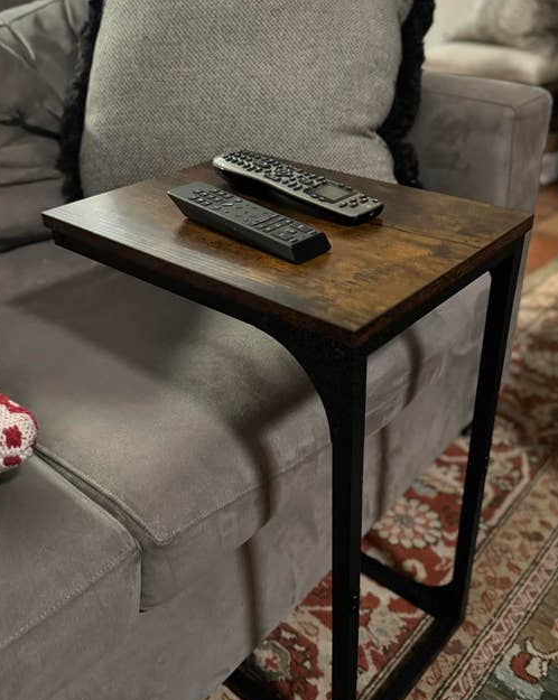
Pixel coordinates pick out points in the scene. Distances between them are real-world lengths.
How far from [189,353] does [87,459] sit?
0.19 m

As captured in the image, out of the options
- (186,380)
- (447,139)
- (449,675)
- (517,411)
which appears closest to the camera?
(186,380)

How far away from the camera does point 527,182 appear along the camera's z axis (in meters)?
1.11

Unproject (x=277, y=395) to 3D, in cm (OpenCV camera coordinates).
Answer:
(0, 5, 77)

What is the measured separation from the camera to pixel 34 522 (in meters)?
0.62

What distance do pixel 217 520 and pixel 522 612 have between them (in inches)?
21.9

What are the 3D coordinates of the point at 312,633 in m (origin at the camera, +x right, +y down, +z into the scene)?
(0.05, 0.39, 0.99)

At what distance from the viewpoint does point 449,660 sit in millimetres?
944

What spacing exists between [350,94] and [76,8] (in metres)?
0.53

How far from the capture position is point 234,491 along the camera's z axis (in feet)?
2.31

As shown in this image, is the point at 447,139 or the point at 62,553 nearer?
the point at 62,553

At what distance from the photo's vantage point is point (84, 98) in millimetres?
1090

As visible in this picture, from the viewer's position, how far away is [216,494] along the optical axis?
27.1 inches

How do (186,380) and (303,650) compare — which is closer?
(186,380)

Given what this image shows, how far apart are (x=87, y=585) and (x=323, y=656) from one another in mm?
471

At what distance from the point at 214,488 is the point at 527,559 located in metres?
0.63

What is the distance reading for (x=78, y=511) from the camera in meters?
0.64

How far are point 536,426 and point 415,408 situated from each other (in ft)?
1.51

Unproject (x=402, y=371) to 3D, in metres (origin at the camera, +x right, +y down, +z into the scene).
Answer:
(0.15, 0.03, 0.88)

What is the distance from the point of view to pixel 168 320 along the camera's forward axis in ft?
2.93

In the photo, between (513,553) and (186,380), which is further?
(513,553)

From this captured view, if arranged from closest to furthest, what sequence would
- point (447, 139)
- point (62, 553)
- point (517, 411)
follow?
1. point (62, 553)
2. point (447, 139)
3. point (517, 411)

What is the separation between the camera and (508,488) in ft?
4.07
